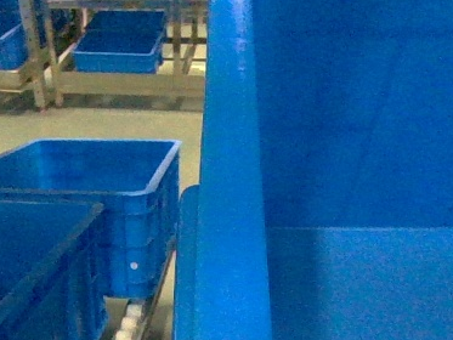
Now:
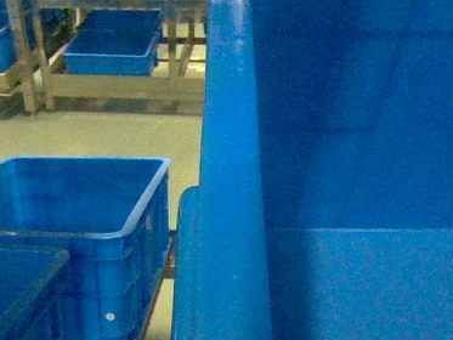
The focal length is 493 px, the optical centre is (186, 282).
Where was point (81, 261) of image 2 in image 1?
[111, 216]
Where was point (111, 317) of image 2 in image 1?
[134, 266]
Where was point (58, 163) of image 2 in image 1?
[80, 144]
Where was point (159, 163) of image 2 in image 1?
[171, 144]
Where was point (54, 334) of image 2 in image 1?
[92, 270]
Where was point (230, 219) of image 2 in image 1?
moved
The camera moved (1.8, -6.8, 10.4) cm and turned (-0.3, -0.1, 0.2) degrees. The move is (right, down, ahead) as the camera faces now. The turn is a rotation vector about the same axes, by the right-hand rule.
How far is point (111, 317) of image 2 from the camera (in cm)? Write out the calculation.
Same point in image 1: (134, 266)
Lens distortion: small
Without the rotation = (134, 266) rotated by (0.3, 0.1, -0.2) degrees = (135, 264)
Disparity in y = 264 − 317 = -53 px
Pixels from centre = 264 − 282 = -18 px
Depth = (focal length × move down − pixels from centre × move ahead) ÷ disparity = (493 × (-6.8) − (-18) × 10.4) ÷ (-53) = (-3352.4 − (-187.2)) ÷ (-53) = -3165.2 ÷ (-53) = 59.7 cm
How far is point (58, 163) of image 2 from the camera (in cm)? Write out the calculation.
Same point in image 1: (80, 144)
Lens distortion: small
Without the rotation = (80, 144) rotated by (0.3, 0.1, -0.2) degrees = (80, 142)
Disparity in x = 80 − 58 = 22 px
Pixels from centre = 80 − 186 = -106 px
Depth = (focal length × move right − pixels from centre × move ahead) ÷ disparity = (493 × 1.8 − (-106) × 10.4) ÷ 22 = (887.4 − (-1102.4)) ÷ 22 = 1989.8 ÷ 22 = 90.4 cm
